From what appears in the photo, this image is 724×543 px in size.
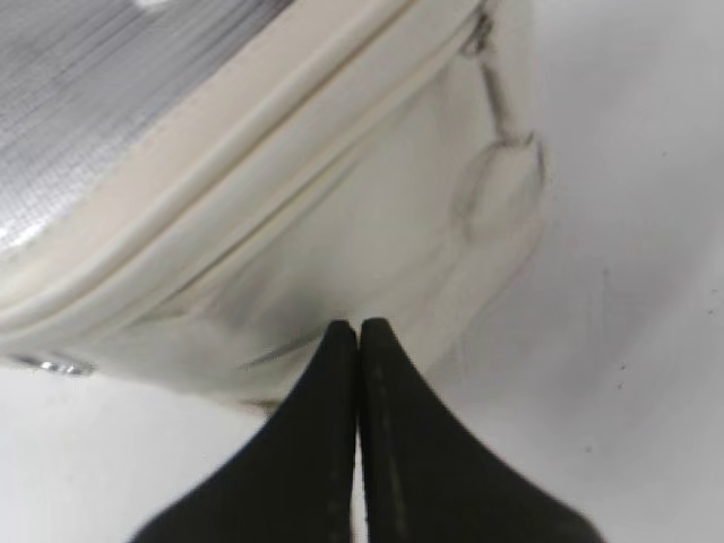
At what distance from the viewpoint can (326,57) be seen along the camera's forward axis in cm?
8.5

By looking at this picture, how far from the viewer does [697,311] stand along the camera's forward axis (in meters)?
0.185

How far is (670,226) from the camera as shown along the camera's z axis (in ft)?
0.656

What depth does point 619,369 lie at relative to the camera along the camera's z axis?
0.184 m

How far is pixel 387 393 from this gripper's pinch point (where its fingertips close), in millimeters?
34

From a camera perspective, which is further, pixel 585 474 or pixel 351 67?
pixel 585 474

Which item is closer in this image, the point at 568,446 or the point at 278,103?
the point at 278,103

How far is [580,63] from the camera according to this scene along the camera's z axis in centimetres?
23.5

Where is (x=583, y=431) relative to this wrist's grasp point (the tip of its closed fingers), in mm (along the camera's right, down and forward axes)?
(71, 32, 57)

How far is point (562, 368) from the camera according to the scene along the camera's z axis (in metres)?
0.188

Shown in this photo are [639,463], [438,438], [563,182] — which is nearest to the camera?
[438,438]

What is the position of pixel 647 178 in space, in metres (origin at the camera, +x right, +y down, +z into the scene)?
(0.106, -0.027, 0.210)

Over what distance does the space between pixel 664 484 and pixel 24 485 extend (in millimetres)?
214

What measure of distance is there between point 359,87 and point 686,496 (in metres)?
0.156

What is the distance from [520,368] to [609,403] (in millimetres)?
29

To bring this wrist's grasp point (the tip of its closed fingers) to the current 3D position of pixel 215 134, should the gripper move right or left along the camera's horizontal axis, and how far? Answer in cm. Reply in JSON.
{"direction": "left", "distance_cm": 2.1}

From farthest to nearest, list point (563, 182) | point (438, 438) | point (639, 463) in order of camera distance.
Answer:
point (563, 182), point (639, 463), point (438, 438)

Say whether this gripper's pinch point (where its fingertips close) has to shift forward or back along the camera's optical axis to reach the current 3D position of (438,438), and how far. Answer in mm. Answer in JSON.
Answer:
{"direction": "back", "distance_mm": 45}

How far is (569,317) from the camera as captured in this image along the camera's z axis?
19.4cm

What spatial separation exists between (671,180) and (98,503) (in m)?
0.232

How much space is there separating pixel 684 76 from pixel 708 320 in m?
0.104

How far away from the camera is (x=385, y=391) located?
0.289 feet

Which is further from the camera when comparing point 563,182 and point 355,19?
point 563,182

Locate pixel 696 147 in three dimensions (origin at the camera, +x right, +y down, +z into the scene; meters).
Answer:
(0.126, -0.039, 0.213)

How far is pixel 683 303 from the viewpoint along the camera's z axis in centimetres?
18.7

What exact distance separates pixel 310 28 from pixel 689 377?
161mm

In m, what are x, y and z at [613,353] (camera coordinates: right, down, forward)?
(0.083, 0.034, 0.186)
